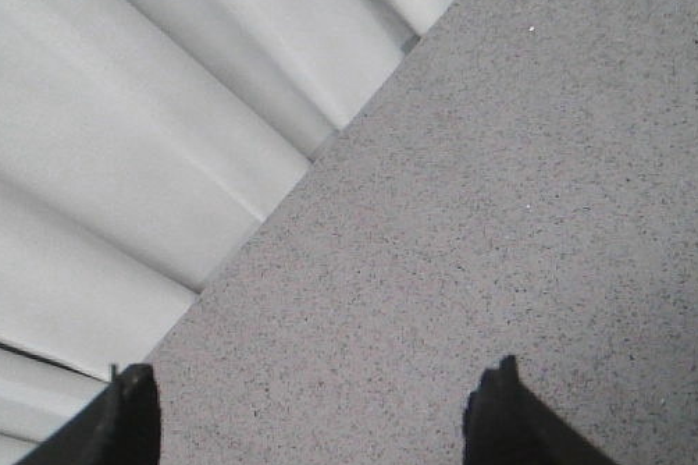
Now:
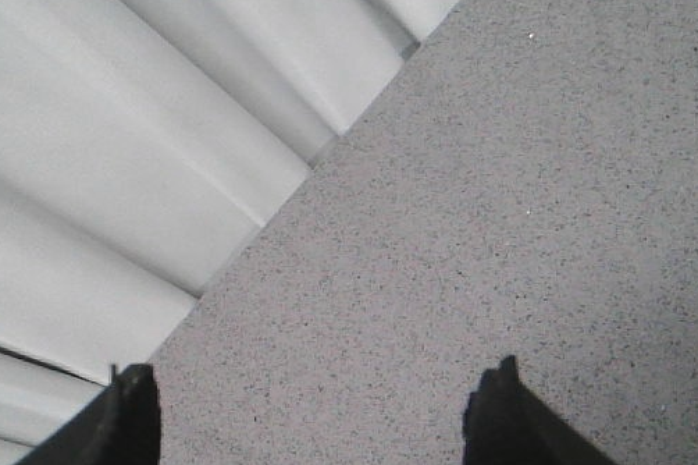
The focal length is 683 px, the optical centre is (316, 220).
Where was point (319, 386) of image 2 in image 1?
[319, 380]
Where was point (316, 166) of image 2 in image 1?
[316, 160]
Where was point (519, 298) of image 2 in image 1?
[518, 292]
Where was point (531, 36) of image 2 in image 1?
[532, 30]
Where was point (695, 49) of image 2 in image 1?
[696, 41]
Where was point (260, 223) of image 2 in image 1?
[260, 218]
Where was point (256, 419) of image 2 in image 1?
[256, 414]
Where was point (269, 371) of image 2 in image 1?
[269, 365]
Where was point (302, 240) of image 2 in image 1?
[302, 234]
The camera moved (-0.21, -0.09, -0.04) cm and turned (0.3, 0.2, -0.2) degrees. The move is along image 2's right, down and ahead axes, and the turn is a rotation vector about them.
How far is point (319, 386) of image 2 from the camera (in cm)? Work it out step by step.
Match in image 1: (319, 380)
Lens distortion: small
Without the rotation = (319, 380) rotated by (-0.3, -0.2, 0.2) degrees = (316, 384)
Disparity in x = 316 - 319 = -3 px, too small to triangulate
Estimated depth ≈ 50.3 cm
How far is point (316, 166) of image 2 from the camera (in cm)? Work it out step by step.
Match in image 1: (316, 160)
Lens distortion: small
Without the rotation = (316, 160) rotated by (-0.3, -0.2, 0.2) degrees = (314, 164)
Disparity in x = 314 - 316 = -2 px, too small to triangulate
Estimated depth ≈ 61.9 cm
